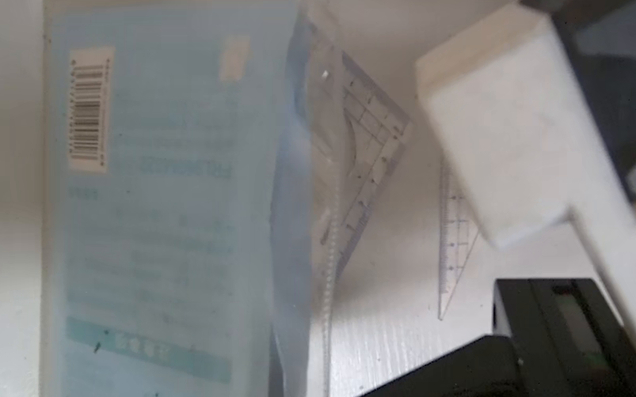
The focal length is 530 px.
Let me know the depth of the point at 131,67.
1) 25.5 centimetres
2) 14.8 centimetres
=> 2
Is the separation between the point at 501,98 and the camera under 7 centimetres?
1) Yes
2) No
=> 2
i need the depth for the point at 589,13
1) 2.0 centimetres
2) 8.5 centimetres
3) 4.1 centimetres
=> 2
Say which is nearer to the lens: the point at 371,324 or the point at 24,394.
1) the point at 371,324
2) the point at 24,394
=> 2
